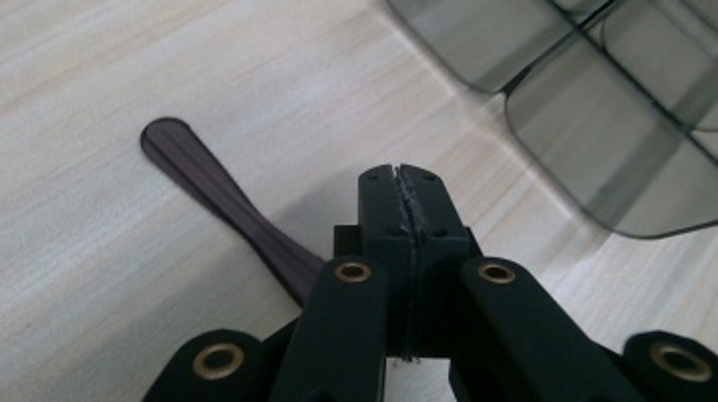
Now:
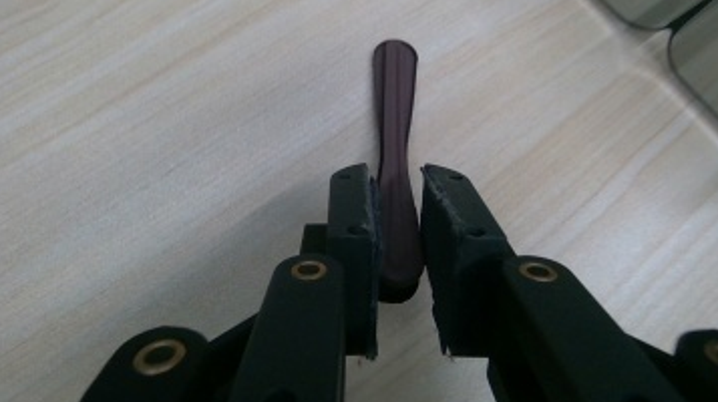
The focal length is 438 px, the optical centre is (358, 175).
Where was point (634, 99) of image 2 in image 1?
[476, 163]
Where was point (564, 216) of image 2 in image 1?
hidden
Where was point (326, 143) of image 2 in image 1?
[129, 230]
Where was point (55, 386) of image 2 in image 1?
out of view
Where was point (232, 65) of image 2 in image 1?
[14, 140]
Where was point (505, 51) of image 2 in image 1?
[344, 116]
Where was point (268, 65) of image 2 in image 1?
[62, 139]
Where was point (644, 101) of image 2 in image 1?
[486, 164]
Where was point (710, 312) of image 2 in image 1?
hidden
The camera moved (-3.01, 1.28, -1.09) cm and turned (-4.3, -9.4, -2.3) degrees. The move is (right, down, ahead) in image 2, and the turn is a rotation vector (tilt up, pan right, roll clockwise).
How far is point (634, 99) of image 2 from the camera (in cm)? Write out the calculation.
Match in image 1: (476, 163)
Lens distortion: small
With the camera's turn undone = (476, 163) rotated by (4.3, 9.4, 2.3) degrees = (559, 135)
Parallax in x = 559 - 634 = -75 px
Pixels from centre = 559 - 358 = 201 px
Depth = (focal length · move right - pixels from centre · move ahead) / parallax = (438 · (-3.01) - 201 · (-1.09)) / (-75) = (-1318.38 - (-219.09)) / (-75) = -1099.29 / (-75) = 14.7 cm
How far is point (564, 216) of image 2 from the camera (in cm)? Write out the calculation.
Match in image 1: hidden, so can't triangulate
Estimated depth ≈ 12.9 cm
